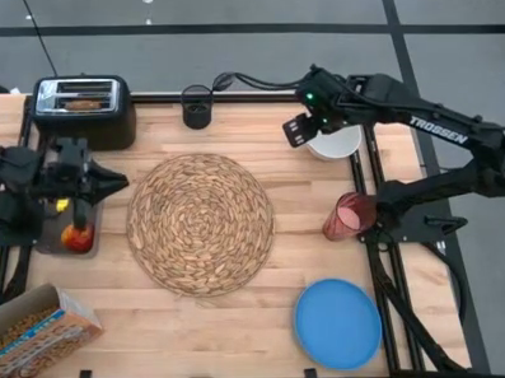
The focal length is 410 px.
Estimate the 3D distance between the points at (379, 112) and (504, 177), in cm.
22.8
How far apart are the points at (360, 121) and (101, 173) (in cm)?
48.4
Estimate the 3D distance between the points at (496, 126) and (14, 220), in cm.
95.2
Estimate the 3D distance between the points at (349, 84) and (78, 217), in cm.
52.2
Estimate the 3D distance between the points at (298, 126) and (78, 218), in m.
0.47
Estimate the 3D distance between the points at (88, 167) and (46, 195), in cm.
8.9
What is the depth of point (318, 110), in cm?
82.0
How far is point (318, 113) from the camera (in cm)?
82.7
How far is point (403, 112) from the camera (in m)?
0.67
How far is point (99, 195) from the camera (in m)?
0.74
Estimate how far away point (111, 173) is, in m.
0.75
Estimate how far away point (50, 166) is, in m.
0.72
